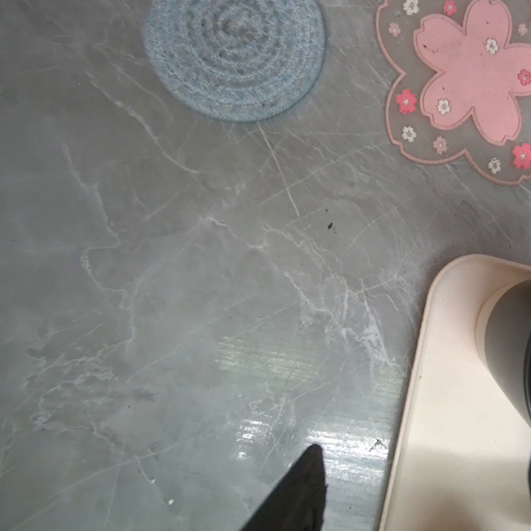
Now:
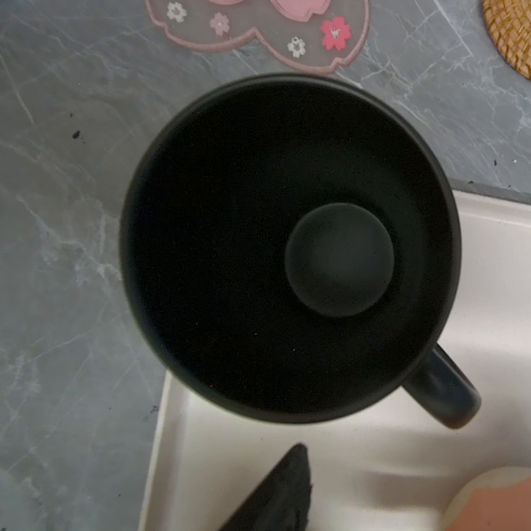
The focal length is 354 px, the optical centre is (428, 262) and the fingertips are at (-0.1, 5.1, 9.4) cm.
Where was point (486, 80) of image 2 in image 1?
out of view
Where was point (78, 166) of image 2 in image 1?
[330, 251]
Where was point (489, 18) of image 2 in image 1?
out of view
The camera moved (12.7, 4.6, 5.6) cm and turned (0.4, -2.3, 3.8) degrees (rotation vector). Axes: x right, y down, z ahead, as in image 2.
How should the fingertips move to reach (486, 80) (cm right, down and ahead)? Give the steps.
In image 1: out of view, so can't triangulate
Depth by eye: about 21.3 cm
Right of the camera: about 3.5 cm
Down from the camera: about -10.2 cm
Offset = (right, down, depth) - fingertips = (3.5, -10.2, 21.3) - (-0.1, 5.1, 9.4) = (3.6, -15.3, 11.9) cm
Is that point where the fingertips would close? no
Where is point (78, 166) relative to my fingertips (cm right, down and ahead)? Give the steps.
In image 1: (330, 251)
Lens distortion: small
Corrected for the turn = (330, 251) rotated by (-0.4, 2.3, -3.8) degrees = (345, 260)
Parallax in x = 345 - 78 = 267 px
Pixels from centre = 345 - 428 = -83 px
Depth = (focal length * move right - pixels from centre * move ahead) / parallax = (354 * 12.7 - (-83) * 5.6) / 267 = (4495.8 - (-464.8)) / 267 = 4960.6 / 267 = 18.6 cm
Right of the camera: about -18.4 cm
Down from the camera: about -4.7 cm
Offset = (right, down, depth) - fingertips = (-18.4, -4.7, 18.6) - (-0.1, 5.1, 9.4) = (-18.3, -9.8, 9.2) cm
Is that point where the fingertips would close? no
